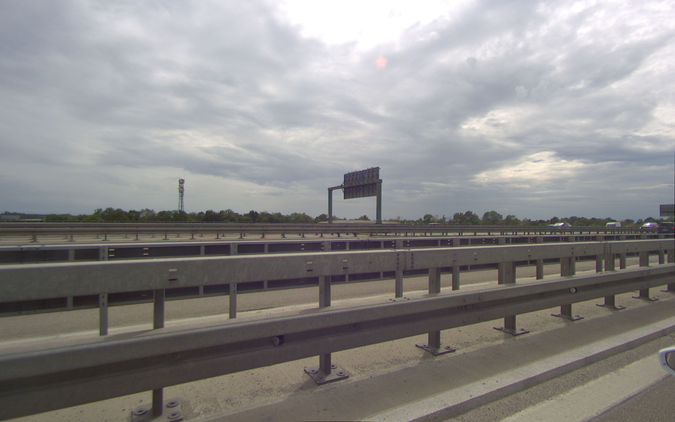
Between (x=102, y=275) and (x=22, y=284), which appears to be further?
(x=102, y=275)

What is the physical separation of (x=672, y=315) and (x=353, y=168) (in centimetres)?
5156

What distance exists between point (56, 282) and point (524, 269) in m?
11.8

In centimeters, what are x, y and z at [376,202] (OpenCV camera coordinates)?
(517, -157, 4951)

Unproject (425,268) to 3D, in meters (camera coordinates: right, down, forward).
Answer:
(0.92, 0.57, 3.71)

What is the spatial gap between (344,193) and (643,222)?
43.4 metres

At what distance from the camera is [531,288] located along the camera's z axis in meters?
3.94

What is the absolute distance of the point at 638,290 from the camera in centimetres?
639

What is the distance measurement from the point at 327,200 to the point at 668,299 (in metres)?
56.7

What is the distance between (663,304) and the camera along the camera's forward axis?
577 centimetres

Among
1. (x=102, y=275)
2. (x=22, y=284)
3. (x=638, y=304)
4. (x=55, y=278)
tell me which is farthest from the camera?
(x=102, y=275)

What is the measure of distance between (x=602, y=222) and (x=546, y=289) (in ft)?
160

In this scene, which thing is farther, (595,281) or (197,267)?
(197,267)

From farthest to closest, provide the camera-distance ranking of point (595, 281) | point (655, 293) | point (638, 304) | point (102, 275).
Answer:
point (102, 275) → point (655, 293) → point (638, 304) → point (595, 281)

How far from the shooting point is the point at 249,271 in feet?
29.5

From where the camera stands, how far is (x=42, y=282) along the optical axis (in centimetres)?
731

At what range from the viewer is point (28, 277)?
7693 mm

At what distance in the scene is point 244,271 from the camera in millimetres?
8999

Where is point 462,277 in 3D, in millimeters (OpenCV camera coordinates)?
(3097, 1562, 8749)

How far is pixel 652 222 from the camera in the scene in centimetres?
4252

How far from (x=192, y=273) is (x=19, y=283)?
3.29m

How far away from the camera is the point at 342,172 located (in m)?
58.7

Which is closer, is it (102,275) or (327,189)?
(102,275)
